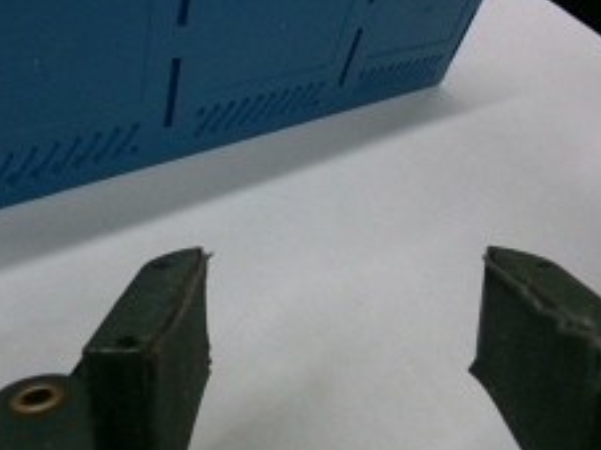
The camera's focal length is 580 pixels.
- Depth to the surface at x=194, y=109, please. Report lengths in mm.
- 193mm.
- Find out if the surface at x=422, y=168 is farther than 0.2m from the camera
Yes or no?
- Yes.
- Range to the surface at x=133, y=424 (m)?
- 0.069m.
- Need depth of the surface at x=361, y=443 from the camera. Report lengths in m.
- 0.147m.
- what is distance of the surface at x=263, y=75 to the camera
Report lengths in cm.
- 20.5cm.
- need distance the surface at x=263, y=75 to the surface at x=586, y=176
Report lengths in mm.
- 170mm.
